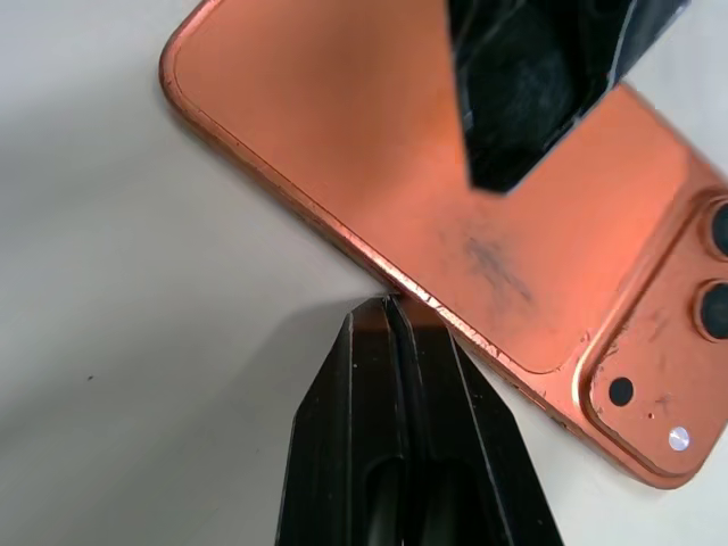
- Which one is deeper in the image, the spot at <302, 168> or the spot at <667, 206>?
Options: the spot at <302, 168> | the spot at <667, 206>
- the spot at <667, 206>
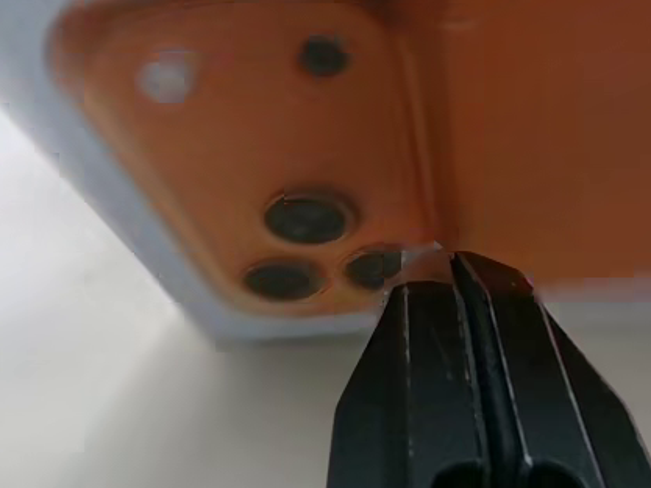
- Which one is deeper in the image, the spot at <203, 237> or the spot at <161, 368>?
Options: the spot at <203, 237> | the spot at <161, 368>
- the spot at <161, 368>
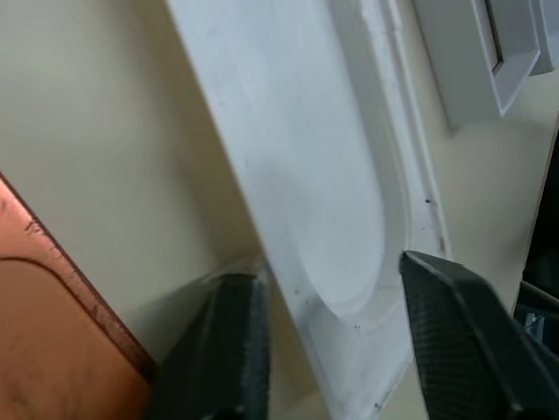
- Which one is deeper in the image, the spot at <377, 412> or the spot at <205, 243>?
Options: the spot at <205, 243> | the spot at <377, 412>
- the spot at <377, 412>
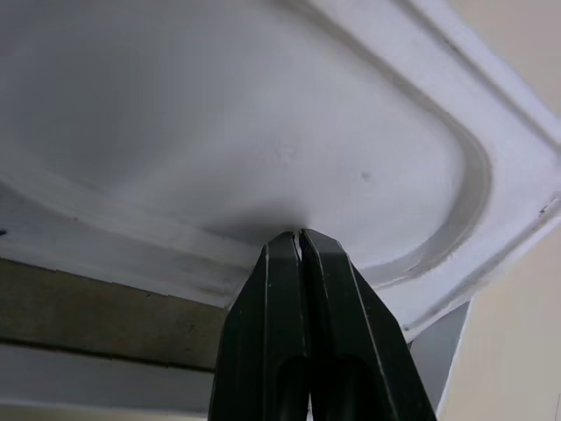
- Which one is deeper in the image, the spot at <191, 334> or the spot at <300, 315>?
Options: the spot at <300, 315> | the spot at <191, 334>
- the spot at <191, 334>
